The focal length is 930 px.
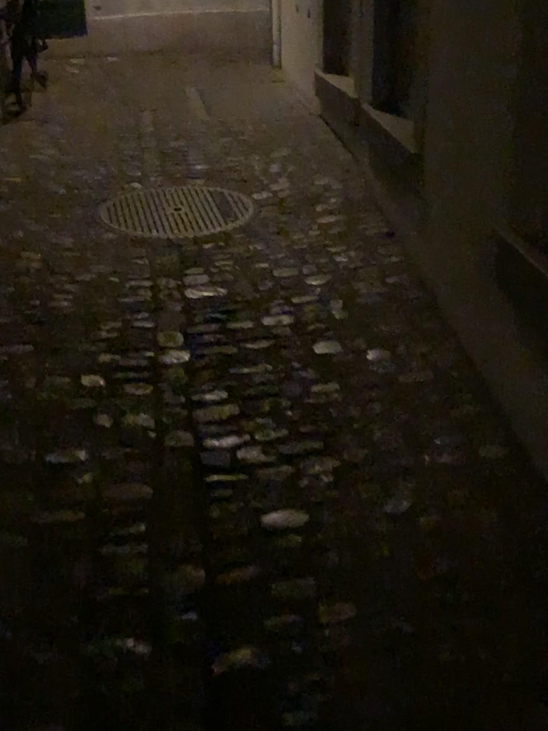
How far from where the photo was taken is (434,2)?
2.80 meters

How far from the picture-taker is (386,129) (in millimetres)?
3881

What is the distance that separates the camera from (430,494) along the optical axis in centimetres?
212

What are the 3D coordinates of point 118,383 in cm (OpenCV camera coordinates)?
(-44, 5, 263)

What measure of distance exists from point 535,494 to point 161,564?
85 centimetres

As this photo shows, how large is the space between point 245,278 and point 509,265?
1284mm

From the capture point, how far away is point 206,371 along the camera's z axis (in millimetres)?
2718

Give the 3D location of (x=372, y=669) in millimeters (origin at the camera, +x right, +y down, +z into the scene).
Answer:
(178, 548, 1653)

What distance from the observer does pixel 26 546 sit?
2.00 m

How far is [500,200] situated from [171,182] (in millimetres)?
2470

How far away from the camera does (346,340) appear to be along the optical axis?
2.86 meters

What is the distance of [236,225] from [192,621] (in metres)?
2.35

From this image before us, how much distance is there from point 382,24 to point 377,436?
97.2 inches

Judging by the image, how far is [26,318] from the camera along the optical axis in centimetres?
304

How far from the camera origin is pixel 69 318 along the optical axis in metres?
3.05

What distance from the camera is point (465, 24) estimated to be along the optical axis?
259cm

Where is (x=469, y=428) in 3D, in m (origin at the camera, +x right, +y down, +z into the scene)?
(0.50, 0.16, 2.37)
